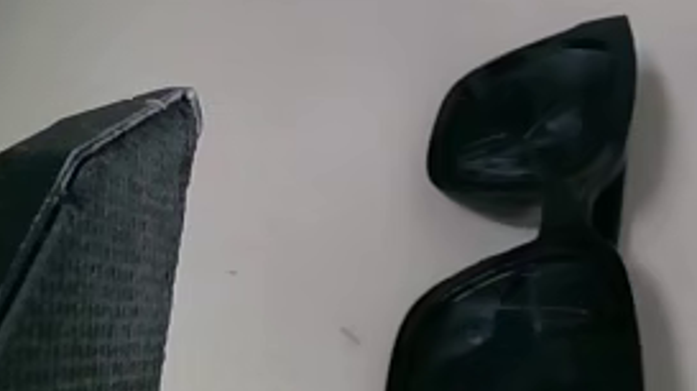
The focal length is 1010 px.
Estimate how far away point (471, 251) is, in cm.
23.0
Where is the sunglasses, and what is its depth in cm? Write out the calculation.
Location: (522, 300)
Opposite edges: (417, 300), (631, 300)
Size in pixels = 631 - 417 = 214 px
Physical size ≈ 4.4 cm
Depth = focal length · physical size / size in pixels = 1010 · 4.4 / 214 = 20.8 cm
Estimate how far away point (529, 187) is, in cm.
22.4
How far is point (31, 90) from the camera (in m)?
0.266
